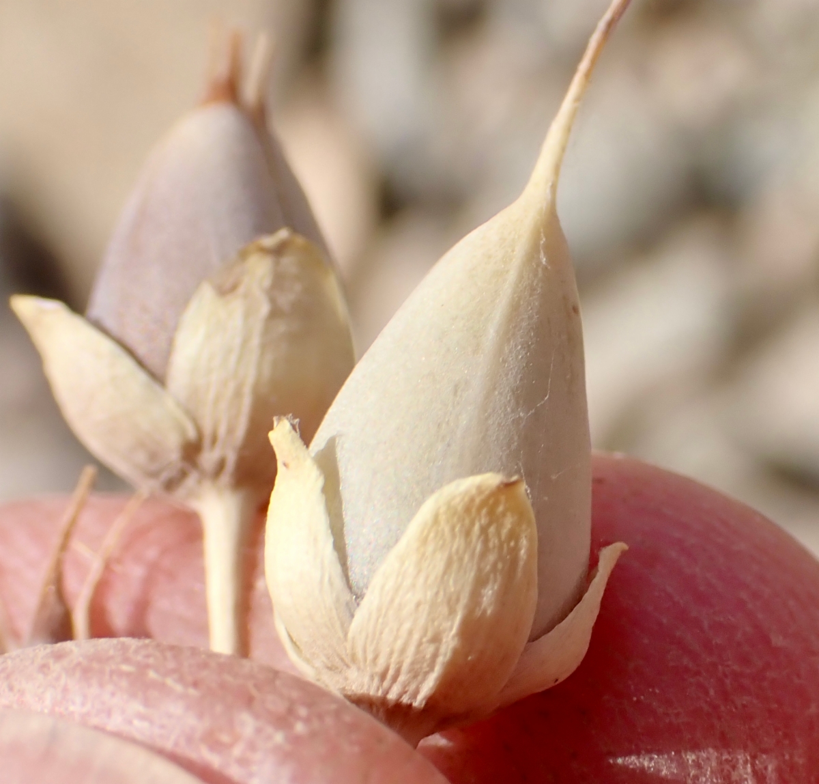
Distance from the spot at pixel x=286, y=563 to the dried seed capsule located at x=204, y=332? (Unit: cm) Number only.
0.7
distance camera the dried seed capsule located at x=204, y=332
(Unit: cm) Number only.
2.8
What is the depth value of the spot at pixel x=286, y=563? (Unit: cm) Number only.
2.3
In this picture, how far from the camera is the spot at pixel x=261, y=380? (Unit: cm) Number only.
2.8
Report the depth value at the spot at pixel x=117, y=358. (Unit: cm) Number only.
2.8
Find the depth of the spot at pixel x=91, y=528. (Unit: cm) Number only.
3.7
